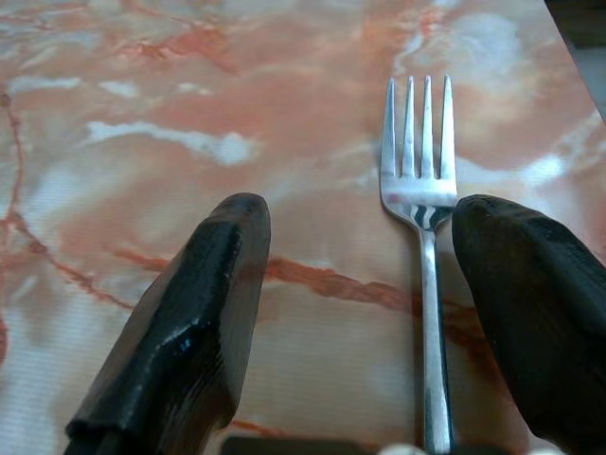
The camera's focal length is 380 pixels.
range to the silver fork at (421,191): 12.0 centimeters
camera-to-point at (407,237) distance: 11.2 centimeters
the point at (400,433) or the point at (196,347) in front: the point at (196,347)
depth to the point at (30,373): 9.9 centimeters
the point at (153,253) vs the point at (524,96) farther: the point at (524,96)
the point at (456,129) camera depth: 13.6 centimeters
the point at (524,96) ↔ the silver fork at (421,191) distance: 6.4 centimeters
